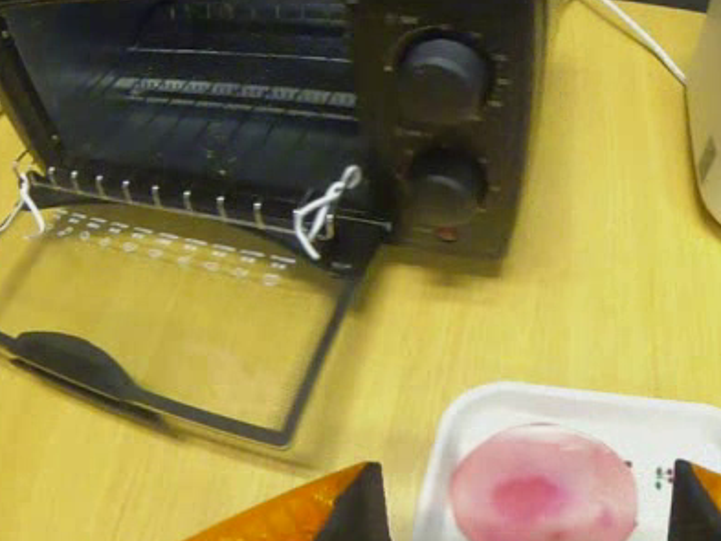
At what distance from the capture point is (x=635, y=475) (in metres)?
0.243

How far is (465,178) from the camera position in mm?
263

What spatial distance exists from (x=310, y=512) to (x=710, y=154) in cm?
33.7

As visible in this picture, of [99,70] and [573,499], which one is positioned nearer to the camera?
[573,499]

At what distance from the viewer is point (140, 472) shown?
0.957 feet

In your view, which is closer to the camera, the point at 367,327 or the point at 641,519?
the point at 641,519

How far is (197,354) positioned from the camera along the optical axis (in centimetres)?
33.1

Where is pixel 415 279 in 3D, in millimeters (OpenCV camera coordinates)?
(32, 6, 349)

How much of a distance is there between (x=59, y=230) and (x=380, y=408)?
0.962 ft

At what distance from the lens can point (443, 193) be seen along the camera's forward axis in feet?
0.885

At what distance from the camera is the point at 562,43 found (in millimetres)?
519

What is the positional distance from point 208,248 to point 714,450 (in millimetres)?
320

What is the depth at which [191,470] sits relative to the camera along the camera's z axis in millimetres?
289

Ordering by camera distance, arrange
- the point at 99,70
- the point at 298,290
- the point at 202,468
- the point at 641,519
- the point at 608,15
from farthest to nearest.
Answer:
the point at 608,15, the point at 99,70, the point at 298,290, the point at 202,468, the point at 641,519

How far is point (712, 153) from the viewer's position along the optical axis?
32.0 centimetres

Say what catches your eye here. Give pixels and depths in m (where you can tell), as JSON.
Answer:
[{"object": "black toaster oven", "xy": [254, 76]}, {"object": "dark handle", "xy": [79, 365], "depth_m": 0.288}]

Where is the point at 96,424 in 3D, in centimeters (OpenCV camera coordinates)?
(-15.8, 9.8, 31.4)

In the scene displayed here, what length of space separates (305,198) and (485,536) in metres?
0.208
